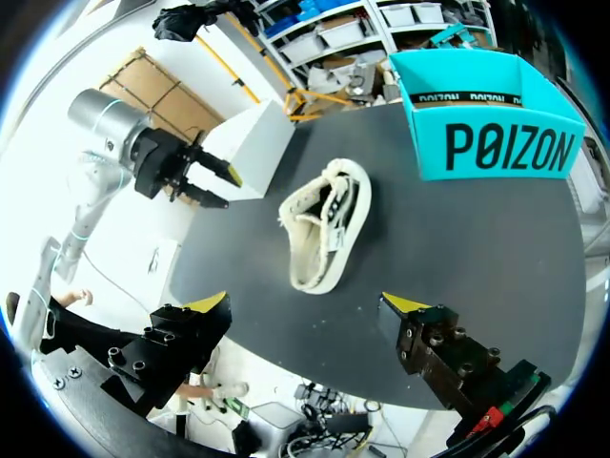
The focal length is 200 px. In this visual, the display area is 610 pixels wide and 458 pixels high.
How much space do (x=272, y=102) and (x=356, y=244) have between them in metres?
0.493

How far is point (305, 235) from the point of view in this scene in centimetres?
34.6

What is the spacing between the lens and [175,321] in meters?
0.061

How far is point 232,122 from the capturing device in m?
0.664

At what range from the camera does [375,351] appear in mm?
245

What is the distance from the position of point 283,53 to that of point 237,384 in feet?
10.531

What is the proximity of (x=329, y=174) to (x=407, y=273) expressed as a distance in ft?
0.686

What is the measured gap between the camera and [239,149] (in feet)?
1.509

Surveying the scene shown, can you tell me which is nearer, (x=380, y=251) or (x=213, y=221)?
(x=380, y=251)

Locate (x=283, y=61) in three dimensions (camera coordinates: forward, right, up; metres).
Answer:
(1.752, -0.256, 1.910)

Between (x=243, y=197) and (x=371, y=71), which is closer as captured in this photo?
(x=243, y=197)

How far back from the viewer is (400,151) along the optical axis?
1.247 ft

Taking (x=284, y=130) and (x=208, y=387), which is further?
(x=208, y=387)

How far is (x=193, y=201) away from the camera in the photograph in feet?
4.623

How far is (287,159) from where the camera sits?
0.570 metres

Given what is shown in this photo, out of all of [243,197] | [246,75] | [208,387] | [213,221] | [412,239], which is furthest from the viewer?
[246,75]

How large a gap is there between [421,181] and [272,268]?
1.134 feet

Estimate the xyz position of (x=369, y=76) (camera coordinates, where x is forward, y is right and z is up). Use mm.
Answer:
(1312, 542, 1278)

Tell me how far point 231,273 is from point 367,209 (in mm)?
357

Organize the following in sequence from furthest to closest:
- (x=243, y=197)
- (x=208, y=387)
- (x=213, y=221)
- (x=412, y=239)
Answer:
(x=208, y=387) → (x=213, y=221) → (x=243, y=197) → (x=412, y=239)

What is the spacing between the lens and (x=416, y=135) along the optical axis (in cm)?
24.9

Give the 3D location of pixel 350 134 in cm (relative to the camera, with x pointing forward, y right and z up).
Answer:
(48.7, 11.8, 24.5)

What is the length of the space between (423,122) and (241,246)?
475 millimetres
